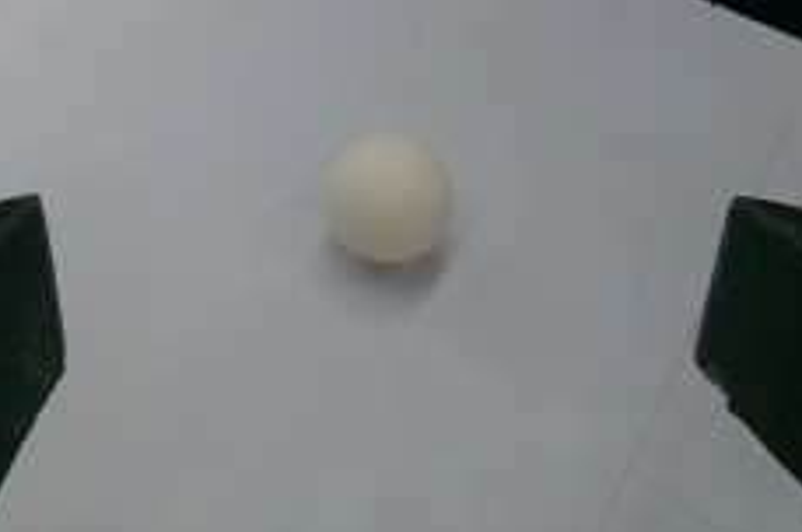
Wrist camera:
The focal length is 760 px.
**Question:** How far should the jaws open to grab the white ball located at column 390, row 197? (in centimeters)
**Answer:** Approximately 3.9 cm.

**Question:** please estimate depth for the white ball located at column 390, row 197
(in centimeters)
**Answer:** Approximately 22.3 cm.

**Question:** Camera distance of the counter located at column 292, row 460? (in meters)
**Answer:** Approximately 0.209 m.

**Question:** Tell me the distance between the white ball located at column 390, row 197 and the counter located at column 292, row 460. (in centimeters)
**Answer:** Approximately 8.0 cm.

